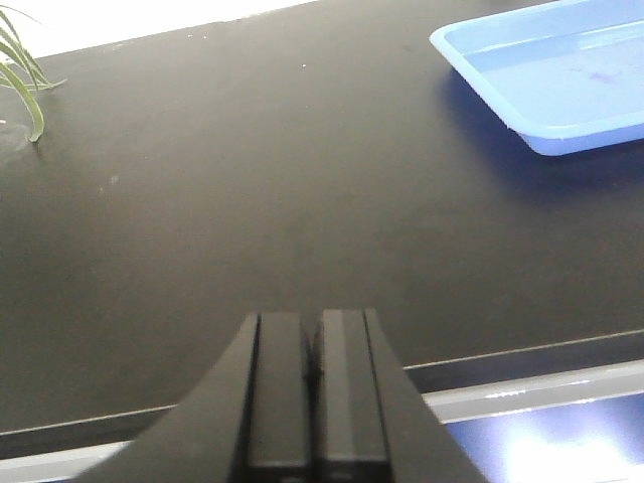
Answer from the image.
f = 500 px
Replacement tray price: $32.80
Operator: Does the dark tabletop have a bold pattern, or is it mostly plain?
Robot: The dark tabletop is mostly plain, with a soft sheen and a few faint specks.
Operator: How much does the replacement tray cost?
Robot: The replacement tray costs $32.80.
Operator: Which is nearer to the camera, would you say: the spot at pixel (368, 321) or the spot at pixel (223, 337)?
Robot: The spot at pixel (368, 321).
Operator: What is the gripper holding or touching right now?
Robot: Nothing that I can see.
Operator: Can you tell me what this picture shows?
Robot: A dark gripper points over a mostly empty dark tabletop, with part of a light blue tray at the upper right and some thin green leaves at the upper left.
